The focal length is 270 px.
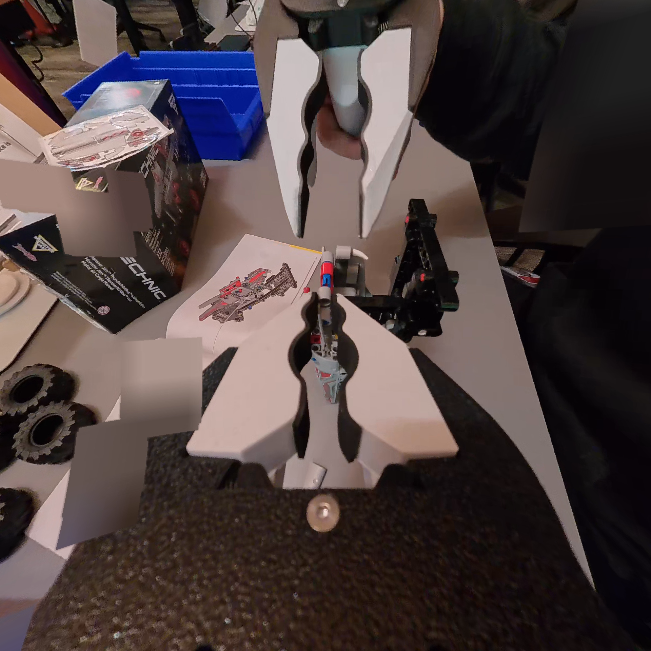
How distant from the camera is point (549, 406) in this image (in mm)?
282

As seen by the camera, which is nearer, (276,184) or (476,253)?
(476,253)

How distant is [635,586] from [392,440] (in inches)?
16.63

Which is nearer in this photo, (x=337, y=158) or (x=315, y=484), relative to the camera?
(x=315, y=484)

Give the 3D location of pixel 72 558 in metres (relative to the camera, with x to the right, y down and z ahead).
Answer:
(-0.046, 0.042, 0.049)

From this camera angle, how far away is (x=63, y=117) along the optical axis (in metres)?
1.679

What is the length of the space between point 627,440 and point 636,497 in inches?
2.05

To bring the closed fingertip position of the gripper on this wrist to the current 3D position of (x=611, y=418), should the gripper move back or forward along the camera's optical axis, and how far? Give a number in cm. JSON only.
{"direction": "forward", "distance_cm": 7.9}

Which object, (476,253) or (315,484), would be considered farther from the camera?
(476,253)

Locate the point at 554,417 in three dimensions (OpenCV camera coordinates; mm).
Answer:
(231, 92, 275)

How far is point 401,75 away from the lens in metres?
0.137

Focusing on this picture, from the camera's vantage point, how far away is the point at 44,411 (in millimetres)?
258

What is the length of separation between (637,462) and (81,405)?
497mm

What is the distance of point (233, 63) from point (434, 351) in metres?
0.685

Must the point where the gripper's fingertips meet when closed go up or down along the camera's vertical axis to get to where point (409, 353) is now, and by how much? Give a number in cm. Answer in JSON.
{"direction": "down", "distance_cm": 2.4}

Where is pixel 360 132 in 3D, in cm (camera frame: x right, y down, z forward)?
(2.5, -13.9, 19.7)

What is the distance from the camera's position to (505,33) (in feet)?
0.699

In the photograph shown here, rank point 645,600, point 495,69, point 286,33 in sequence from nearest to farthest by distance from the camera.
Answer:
point 286,33 → point 495,69 → point 645,600

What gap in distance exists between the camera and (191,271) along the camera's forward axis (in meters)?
0.380

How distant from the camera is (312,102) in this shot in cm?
15.2

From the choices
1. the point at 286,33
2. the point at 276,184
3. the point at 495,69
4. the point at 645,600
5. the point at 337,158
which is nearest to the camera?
the point at 286,33

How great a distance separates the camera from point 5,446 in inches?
9.97

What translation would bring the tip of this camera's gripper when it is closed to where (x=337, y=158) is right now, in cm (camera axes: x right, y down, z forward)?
(2.3, -30.2, 36.5)

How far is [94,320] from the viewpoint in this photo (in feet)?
1.000

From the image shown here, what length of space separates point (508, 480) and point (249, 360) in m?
0.076

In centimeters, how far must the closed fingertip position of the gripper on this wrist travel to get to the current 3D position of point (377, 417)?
9.0

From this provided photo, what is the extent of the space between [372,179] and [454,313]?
23.9 centimetres
